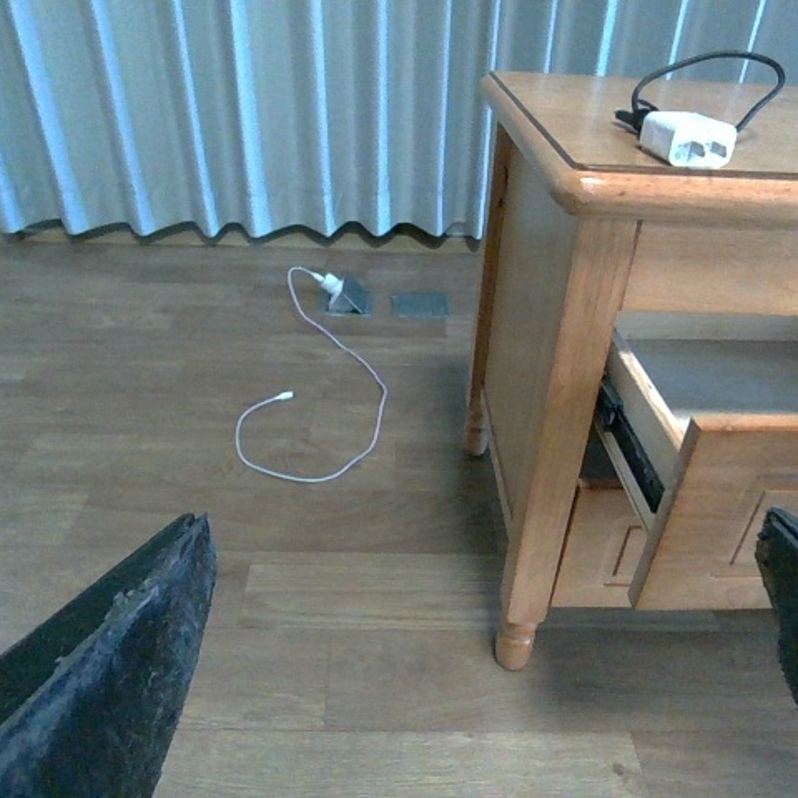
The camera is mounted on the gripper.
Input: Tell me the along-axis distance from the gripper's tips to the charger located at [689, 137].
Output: 32.4 centimeters.
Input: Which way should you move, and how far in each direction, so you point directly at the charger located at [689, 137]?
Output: Right by 15.0 centimeters and up by 1.6 centimeters.
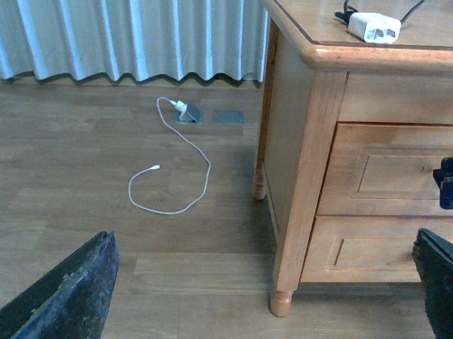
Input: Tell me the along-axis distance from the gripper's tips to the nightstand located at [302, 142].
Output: 33.8 centimeters.
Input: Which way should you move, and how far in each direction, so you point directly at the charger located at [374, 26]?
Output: Right by 14.9 centimeters and up by 1.6 centimeters.
